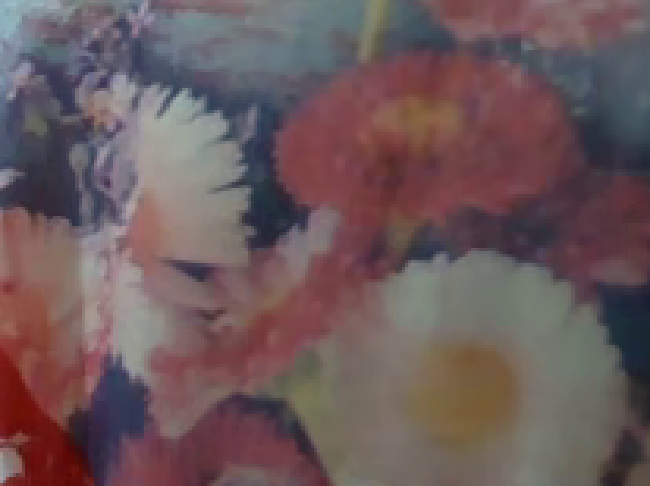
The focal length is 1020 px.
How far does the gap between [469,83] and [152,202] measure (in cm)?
2.1

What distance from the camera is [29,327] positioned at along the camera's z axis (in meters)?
0.068

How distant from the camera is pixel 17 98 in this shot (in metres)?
0.072

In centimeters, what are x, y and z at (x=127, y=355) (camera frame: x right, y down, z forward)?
(-1.2, 0.7, 6.3)

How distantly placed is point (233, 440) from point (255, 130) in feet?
0.063

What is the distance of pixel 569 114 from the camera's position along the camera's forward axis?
0.059 metres

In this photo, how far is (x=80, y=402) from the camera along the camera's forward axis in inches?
2.53

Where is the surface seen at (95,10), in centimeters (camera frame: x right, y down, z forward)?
(-1.6, -1.6, 7.2)

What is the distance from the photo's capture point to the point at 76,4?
0.241 ft

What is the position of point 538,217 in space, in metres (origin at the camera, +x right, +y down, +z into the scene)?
(0.012, -0.001, 0.058)

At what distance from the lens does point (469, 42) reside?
62 millimetres

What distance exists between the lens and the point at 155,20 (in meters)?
0.070

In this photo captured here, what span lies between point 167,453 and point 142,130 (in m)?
0.021

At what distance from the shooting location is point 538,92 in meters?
0.060

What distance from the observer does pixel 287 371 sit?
0.196 ft

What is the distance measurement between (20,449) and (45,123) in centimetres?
2.2

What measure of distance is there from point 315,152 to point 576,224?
1.6 centimetres

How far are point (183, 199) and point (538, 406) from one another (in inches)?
0.98
